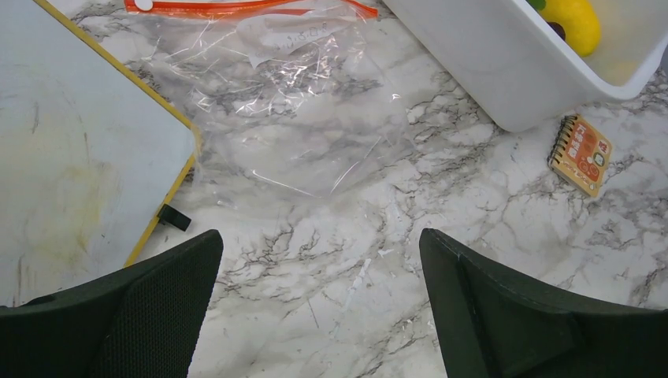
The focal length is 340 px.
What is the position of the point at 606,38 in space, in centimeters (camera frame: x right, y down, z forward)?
(39.6, -22.8, 49.7)

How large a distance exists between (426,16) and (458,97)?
0.11 m

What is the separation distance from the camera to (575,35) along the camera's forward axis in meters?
0.50

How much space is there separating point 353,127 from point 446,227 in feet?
0.53

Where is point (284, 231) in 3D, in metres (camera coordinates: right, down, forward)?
(-0.054, 0.039, 0.351)

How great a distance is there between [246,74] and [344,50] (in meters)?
0.12

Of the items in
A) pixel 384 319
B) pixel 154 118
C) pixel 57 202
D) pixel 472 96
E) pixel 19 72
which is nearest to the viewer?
pixel 19 72

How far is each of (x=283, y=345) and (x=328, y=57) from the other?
0.33 meters

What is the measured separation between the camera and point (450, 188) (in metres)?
0.42

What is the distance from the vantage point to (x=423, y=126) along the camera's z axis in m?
0.43

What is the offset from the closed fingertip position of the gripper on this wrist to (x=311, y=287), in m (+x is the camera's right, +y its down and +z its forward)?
(-0.018, 0.076, 0.194)

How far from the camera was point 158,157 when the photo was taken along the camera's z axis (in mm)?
294

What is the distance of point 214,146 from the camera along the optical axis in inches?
13.98

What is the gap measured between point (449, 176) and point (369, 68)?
0.17m

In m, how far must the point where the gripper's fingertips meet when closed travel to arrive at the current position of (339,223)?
0.22

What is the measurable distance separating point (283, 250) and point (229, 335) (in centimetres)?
9.2

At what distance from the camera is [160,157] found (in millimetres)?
295

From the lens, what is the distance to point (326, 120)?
39.7cm

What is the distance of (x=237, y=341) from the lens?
313 mm

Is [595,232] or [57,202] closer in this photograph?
[57,202]

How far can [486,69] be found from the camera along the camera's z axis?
40.3cm

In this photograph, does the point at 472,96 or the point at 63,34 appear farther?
the point at 472,96

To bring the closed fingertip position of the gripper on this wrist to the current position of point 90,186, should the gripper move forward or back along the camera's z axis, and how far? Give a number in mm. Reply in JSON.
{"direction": "forward", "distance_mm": 106}

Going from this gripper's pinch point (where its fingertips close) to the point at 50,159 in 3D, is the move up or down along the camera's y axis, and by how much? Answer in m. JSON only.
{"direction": "up", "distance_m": 0.042}

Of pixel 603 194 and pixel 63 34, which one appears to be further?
pixel 603 194

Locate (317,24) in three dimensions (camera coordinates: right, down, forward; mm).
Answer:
(-21, -187, 376)

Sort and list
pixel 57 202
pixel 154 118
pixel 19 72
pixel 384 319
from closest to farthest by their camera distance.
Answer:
pixel 19 72 → pixel 57 202 → pixel 154 118 → pixel 384 319
